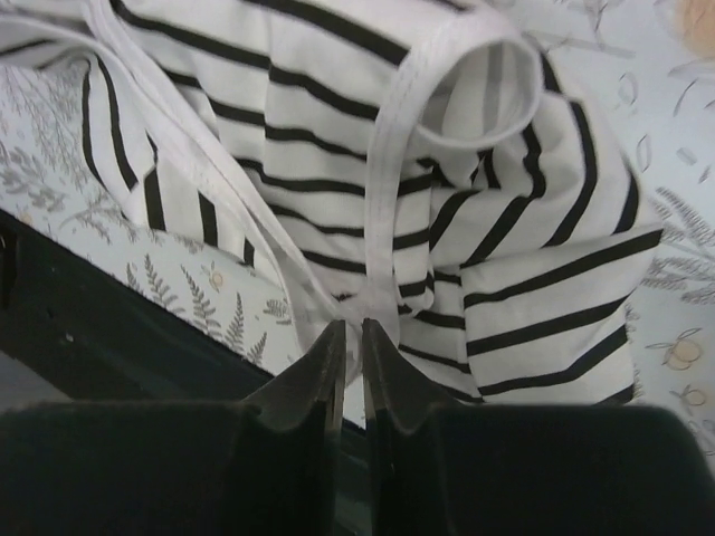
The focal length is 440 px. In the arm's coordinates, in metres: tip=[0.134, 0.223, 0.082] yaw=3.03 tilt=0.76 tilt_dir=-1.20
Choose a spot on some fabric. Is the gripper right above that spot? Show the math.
Fabric: at (393, 168)
Where the gripper would land: (378, 311)
Gap right in the picture ≈ 0.013 m
Gap up in the picture ≈ 0.053 m
Picture right, in the arm's axes = (cos(yaw), sin(yaw)) = (cos(3.03), sin(3.03)) = (-0.994, 0.111)
Picture up, in the arm's axes = (-sin(yaw), cos(yaw)) = (-0.111, -0.994)
Move = gap right · picture right + gap up · picture up = 0.013 · (-0.994, 0.111) + 0.053 · (-0.111, -0.994) = (-0.019, -0.051) m
Target = tip + move = (0.134, 0.223) + (-0.019, -0.051) = (0.115, 0.172) m
Distance to move = √((-0.019)² + (-0.051)²) = 0.054 m
Lined up (within 0.02 m)? 0.054 ≥ 0.02, so no
